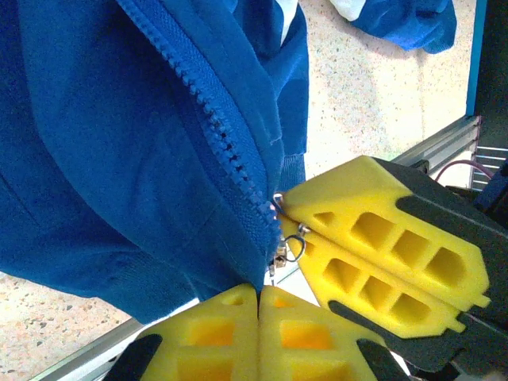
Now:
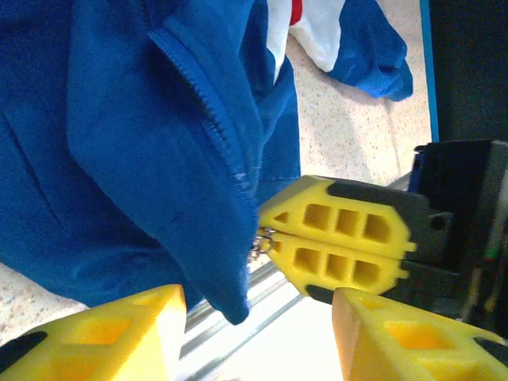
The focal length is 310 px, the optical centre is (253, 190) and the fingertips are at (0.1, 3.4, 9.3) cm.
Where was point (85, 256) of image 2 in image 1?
[65, 254]
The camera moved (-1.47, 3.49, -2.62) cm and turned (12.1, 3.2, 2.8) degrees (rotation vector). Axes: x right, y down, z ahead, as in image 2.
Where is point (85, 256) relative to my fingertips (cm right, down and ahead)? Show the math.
Same point in image 1: (65, 254)
Lens distortion: small
With the camera's turn undone = (65, 254) rotated by (-12.1, -3.2, -2.8) degrees = (30, 342)
Disparity in y = 342 - 256 = 86 px
Pixels from centre = 342 - 190 = 152 px
Depth = (focal length * move down - pixels from centre * move ahead) / disparity = (310 * 3.49 - 152 * (-2.62)) / 86 = (1081.9 - (-398.24)) / 86 = 1480.14 / 86 = 17.2 cm
Right of the camera ≈ -9.5 cm
Down from the camera ≈ 3.7 cm
From the fingertips = (right, down, depth) - fingertips = (-9.5, 3.7, 17.2) - (0.1, 3.4, 9.3) = (-9.6, 0.3, 7.9) cm
Would the fingertips close on that exact spot? no
